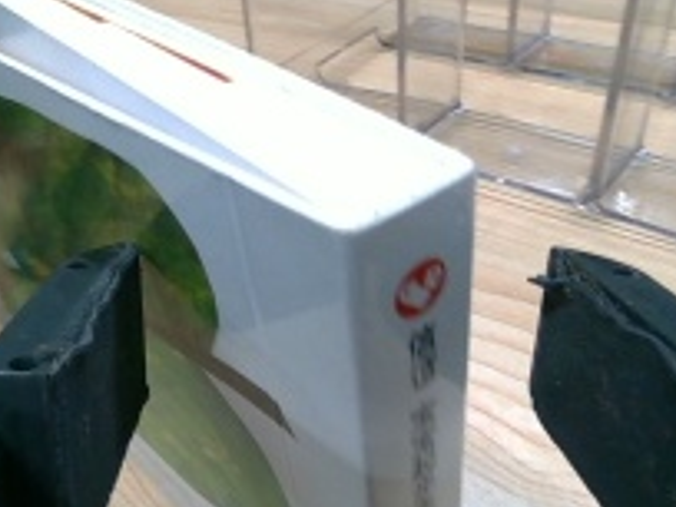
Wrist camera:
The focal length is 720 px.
When the surface at (x=581, y=488) and the surface at (x=236, y=359) are compared by camera distance, the farther is the surface at (x=581, y=488).
The direct distance between the surface at (x=594, y=336) and the surface at (x=236, y=359) works out to 1.7 in.
In this image, the depth of the surface at (x=8, y=352) is roughly 2.7 in.
The straight-line distance between the surface at (x=8, y=352) and the surface at (x=492, y=74) is 13.2 in.
The surface at (x=84, y=150) has a depth from the camera of 3.8 in.
From the surface at (x=84, y=150) to the surface at (x=581, y=488) it is 5.8 in.
In this image, the depth of the surface at (x=492, y=74) is roughly 14.5 in.
From the look of it, the surface at (x=594, y=336) is 3.4 in from the camera.
